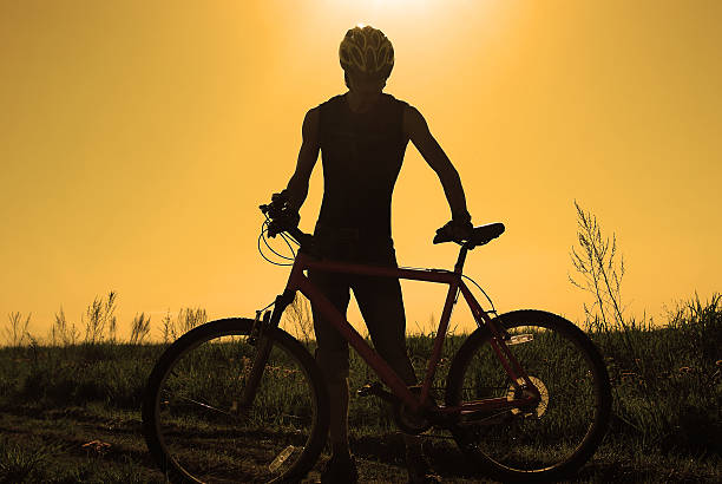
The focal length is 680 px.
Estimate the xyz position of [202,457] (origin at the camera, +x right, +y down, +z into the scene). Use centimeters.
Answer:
(-104, 141, 444)

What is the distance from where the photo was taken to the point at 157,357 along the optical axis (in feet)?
29.7

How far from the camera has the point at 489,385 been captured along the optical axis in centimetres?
566

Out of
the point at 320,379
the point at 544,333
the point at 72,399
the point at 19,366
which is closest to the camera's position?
the point at 320,379

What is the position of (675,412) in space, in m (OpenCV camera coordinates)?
(2.33, 1.26, 5.01)

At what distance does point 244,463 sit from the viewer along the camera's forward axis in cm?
429

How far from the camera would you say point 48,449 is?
538 centimetres

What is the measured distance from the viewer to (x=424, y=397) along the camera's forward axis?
4062 millimetres

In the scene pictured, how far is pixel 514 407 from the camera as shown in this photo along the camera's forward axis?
4.18 meters

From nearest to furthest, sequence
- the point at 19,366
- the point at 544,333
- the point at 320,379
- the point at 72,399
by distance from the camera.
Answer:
the point at 320,379, the point at 544,333, the point at 72,399, the point at 19,366

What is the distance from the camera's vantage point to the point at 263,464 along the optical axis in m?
4.32

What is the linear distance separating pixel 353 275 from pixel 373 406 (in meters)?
2.29

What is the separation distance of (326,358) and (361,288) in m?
0.50

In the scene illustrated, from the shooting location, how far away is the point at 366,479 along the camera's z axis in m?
4.50

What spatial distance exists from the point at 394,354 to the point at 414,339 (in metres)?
4.48

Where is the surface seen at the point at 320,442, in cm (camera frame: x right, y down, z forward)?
(-23, 114, 385)

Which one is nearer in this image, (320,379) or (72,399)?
(320,379)

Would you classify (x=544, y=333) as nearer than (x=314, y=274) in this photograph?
No

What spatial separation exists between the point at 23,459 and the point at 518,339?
11.0 feet

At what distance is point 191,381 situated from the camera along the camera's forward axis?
4.86 meters

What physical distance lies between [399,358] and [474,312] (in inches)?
21.6

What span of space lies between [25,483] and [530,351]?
4190 millimetres

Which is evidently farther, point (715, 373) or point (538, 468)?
point (715, 373)
